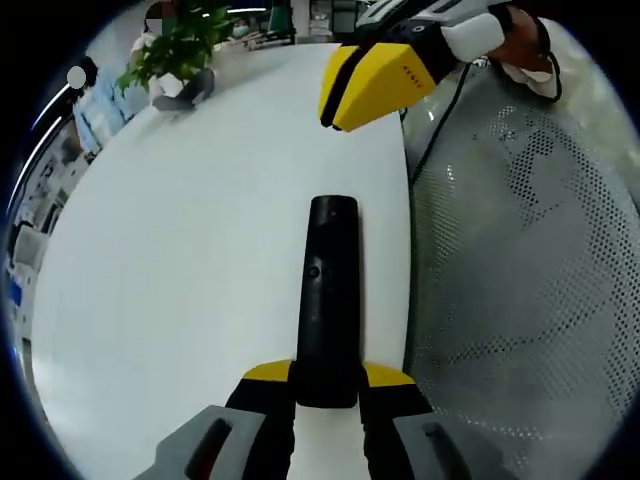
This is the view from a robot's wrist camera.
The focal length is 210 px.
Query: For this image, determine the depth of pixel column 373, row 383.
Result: About 8.0cm.
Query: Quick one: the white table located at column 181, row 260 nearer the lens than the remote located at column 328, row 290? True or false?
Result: False.
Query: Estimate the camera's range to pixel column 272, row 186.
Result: About 19.0cm.
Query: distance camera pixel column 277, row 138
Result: About 22.8cm.
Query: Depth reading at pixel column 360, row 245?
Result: About 16.1cm.
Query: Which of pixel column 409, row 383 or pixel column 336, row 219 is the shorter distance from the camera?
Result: Pixel column 409, row 383.
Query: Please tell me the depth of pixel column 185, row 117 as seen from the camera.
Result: About 30.5cm.
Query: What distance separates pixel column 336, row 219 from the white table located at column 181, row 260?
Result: About 14.3cm.
